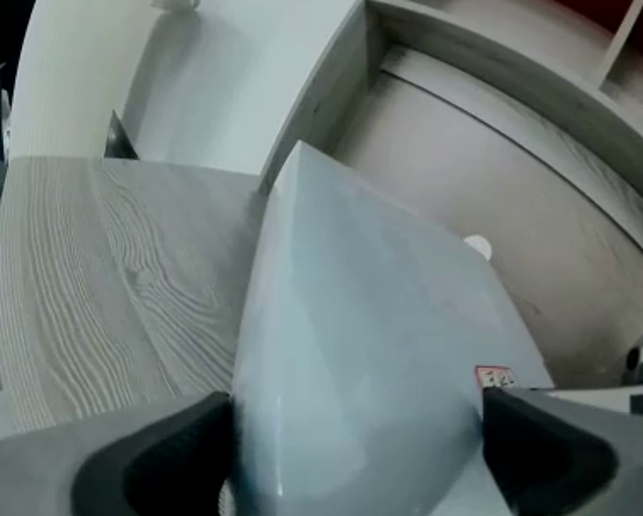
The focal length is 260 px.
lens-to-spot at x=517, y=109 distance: 0.270 meters.
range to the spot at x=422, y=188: 0.381 meters.
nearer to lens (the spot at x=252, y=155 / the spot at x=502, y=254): The spot at x=502, y=254.
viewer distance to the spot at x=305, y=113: 0.361 meters.
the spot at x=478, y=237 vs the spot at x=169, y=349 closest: The spot at x=169, y=349.
